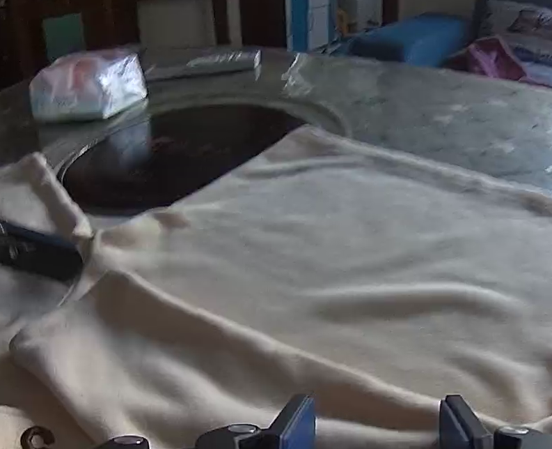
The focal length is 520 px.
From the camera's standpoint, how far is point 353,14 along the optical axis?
4139 mm

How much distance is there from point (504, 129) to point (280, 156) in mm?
209

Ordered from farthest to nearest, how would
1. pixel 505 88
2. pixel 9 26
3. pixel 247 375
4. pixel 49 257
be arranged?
pixel 9 26 > pixel 505 88 > pixel 49 257 > pixel 247 375

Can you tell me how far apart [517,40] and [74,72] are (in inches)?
59.79

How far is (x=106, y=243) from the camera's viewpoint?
287 millimetres

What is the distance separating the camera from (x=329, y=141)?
1.302 feet

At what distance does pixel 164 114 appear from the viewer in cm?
54.4

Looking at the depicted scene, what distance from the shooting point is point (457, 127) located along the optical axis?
1.424ft

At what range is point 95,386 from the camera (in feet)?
0.635

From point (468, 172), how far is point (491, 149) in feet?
0.215

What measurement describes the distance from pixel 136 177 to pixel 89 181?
0.146 ft

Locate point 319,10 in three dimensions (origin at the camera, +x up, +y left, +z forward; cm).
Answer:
(148.4, -24.6, 337.0)

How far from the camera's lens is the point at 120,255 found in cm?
28.3

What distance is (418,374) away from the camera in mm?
194

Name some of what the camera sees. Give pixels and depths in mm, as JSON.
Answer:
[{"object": "cream knit sweater", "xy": [376, 273], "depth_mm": 254}, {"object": "round grey stone bench", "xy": [445, 99], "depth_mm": 509}]

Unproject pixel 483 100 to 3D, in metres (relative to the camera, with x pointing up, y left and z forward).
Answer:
(0.136, -0.212, 0.502)

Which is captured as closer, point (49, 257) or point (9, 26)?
point (49, 257)

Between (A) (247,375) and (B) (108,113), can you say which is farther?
(B) (108,113)
